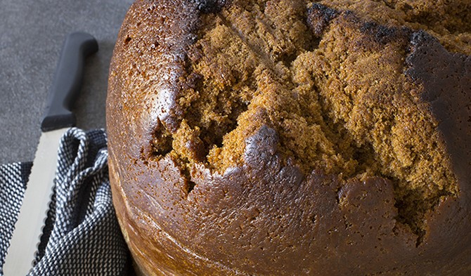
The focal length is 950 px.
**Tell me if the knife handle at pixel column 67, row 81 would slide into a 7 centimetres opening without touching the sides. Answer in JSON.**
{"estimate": true}

